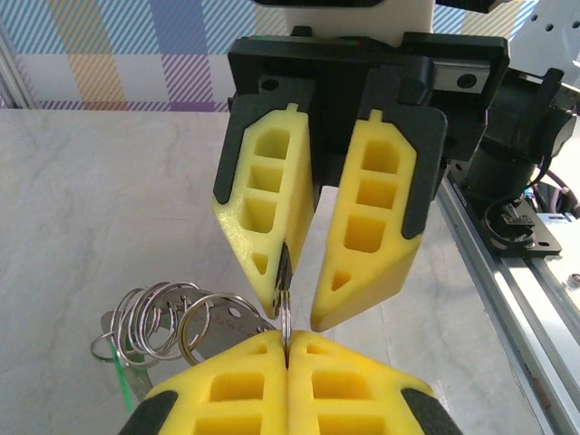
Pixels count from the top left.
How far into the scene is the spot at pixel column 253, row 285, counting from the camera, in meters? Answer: The camera is 0.103 m from the spot at pixel column 253, row 285.
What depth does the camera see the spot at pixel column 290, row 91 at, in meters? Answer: It's roughly 0.120 m from the lens.
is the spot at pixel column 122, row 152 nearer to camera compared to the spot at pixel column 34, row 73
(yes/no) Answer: yes
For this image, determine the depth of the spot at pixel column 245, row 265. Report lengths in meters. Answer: Its depth is about 0.105 m.
